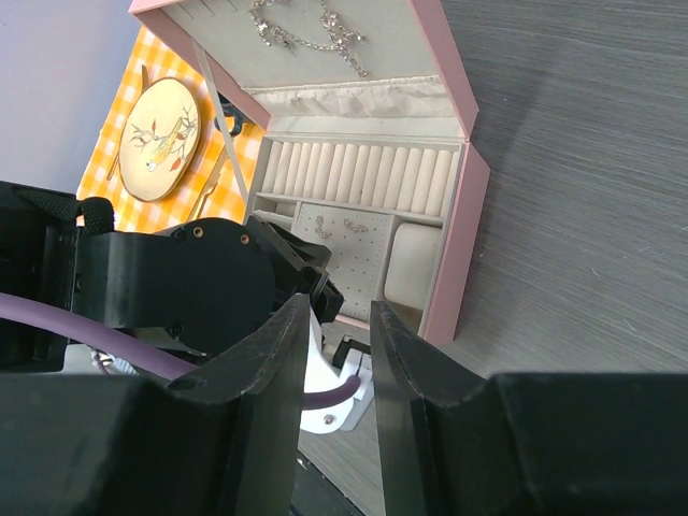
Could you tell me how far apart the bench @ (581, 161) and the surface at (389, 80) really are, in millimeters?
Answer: The distance is about 184 mm.
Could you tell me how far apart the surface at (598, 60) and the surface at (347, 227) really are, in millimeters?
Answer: The distance is about 265 mm.
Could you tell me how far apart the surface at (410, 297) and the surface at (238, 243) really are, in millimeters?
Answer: The distance is about 211 mm.
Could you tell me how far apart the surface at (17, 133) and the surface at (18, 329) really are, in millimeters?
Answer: The distance is about 755 mm.
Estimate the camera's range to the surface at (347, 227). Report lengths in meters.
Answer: About 0.392 m from the camera.
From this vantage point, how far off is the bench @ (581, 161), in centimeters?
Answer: It's about 36.4 cm away.
